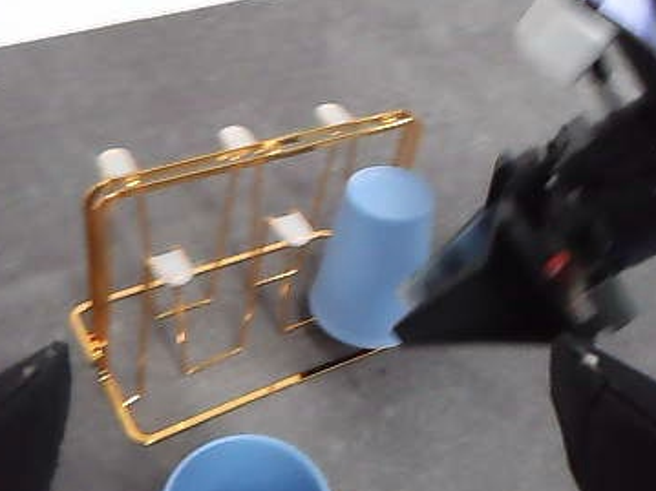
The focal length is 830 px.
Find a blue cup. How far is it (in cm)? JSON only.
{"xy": [380, 243], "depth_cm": 52.8}
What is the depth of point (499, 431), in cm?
58.1
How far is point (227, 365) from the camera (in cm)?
59.7
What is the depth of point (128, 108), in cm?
81.0
